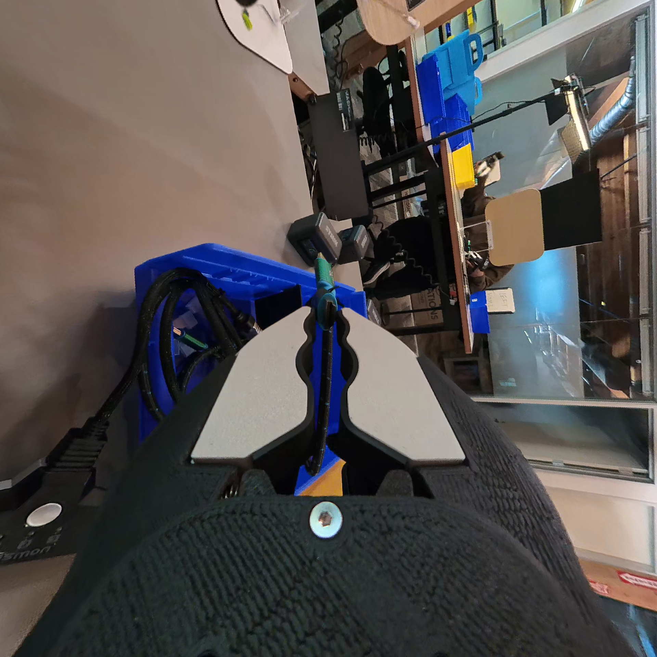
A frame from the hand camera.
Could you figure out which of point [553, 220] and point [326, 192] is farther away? Point [553, 220], I'd say.
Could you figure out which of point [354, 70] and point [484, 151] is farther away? Point [484, 151], I'd say.
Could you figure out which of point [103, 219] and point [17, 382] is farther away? Point [103, 219], I'd say.
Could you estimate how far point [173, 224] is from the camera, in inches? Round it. I'd say 11 in.
